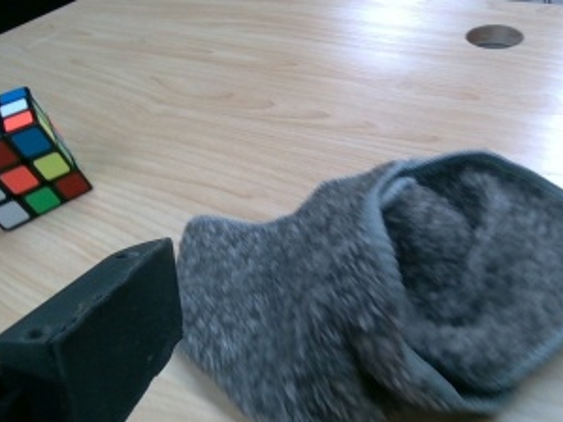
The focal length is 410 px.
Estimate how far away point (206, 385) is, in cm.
17.8
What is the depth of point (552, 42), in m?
0.349
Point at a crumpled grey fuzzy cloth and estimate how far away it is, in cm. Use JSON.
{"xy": [390, 283], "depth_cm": 13.7}
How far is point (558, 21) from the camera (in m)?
0.374
